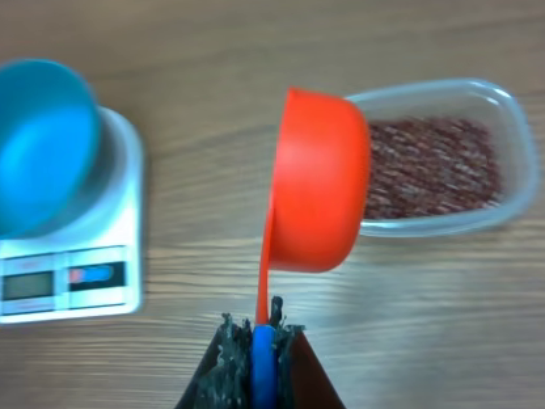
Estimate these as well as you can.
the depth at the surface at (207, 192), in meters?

0.426 meters.

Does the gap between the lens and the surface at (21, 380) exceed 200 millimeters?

Yes.

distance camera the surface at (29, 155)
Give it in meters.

0.433 meters.

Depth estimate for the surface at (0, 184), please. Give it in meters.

0.422 meters.

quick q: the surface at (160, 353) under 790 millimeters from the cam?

Yes.

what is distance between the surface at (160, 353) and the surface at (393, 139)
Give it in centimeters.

28.0 centimeters.

